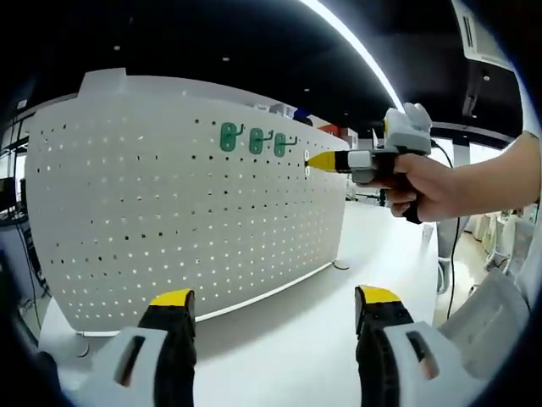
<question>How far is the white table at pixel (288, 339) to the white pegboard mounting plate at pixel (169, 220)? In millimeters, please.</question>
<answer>267</answer>
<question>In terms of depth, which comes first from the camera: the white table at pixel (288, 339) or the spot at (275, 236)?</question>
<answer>white table at pixel (288, 339)</answer>
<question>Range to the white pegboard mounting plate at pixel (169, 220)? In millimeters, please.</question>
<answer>217</answer>
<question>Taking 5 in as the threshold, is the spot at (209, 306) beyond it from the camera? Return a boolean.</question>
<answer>True</answer>
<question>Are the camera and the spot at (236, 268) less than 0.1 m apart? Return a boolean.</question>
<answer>False</answer>
